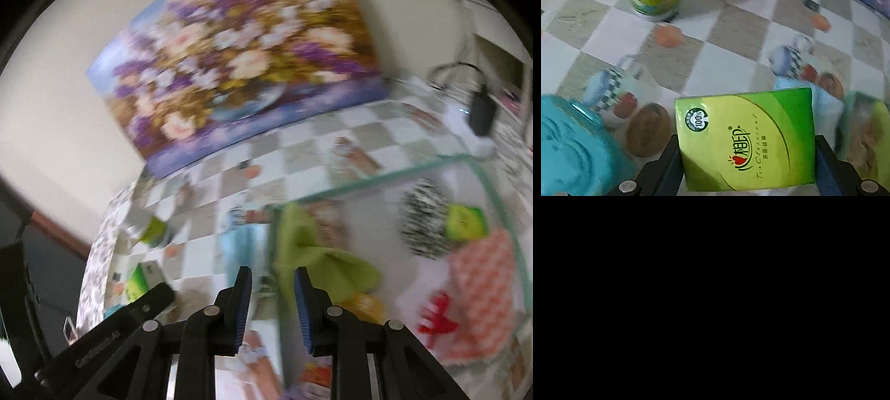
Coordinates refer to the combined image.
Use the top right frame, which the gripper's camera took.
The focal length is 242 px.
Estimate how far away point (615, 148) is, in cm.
11.7
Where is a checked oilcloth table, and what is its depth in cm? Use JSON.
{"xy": [747, 28], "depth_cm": 28.2}
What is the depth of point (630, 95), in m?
0.211
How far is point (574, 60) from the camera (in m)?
0.206
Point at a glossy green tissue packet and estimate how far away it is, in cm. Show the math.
Location: (747, 140)
Edge pixels: (680, 147), (815, 135)
Apparent size = √((815 − 680)² + (147 − 135)²) = 136 px
Physical size ≈ 6.1 cm
Distance = focal length × physical size / apparent size = 242 × 6.1 / 136 = 10.9 cm
